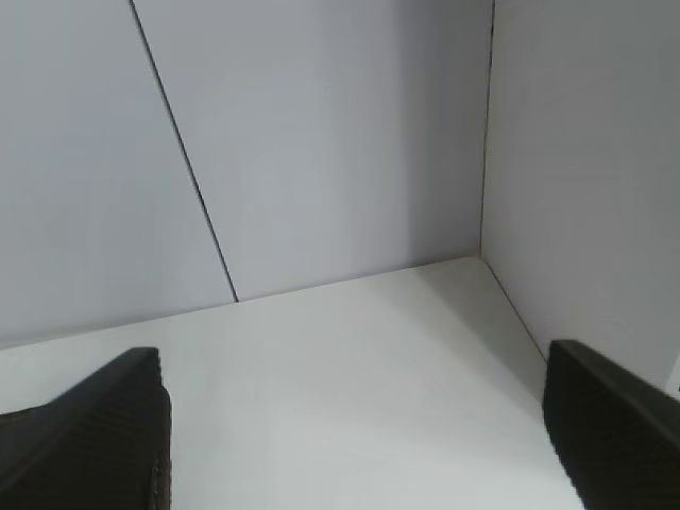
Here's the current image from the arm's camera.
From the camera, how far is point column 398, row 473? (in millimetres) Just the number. 532
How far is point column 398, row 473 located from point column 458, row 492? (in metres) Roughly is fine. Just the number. 0.06
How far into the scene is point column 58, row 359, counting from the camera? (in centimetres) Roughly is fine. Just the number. 73
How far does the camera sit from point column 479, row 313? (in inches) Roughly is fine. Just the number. 27
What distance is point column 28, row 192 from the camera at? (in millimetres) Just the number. 617
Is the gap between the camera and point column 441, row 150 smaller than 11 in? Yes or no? No.
